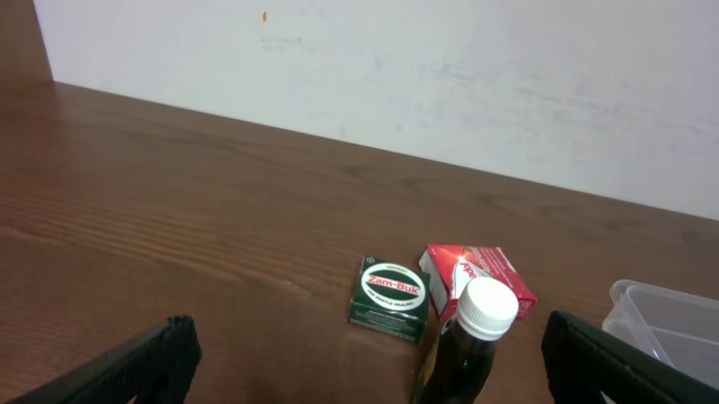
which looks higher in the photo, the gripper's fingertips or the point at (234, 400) In the photo, the gripper's fingertips appear higher than the point at (234, 400).
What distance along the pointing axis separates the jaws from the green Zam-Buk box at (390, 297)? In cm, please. Estimated 16.2 cm.
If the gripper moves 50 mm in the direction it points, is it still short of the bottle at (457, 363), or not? Yep
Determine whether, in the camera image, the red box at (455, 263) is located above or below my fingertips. In the camera image, the red box at (455, 263) is above the fingertips.
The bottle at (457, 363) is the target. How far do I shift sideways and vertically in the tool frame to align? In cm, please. To line the gripper up with the bottle at (457, 363) in its own frame, it should move 5.4 cm right and 9.7 cm down.
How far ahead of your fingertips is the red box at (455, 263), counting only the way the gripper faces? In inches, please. I'd say 8.1 in.
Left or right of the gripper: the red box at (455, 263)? right
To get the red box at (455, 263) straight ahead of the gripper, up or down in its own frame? To aim directly at the red box at (455, 263), the end effector must shift, in its own frame, down.
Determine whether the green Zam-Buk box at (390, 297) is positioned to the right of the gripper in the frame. Yep
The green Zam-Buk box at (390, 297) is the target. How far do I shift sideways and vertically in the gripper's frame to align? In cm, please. The sideways and vertical offset from the gripper's axis to the green Zam-Buk box at (390, 297) is 2.4 cm right and 12.8 cm down.
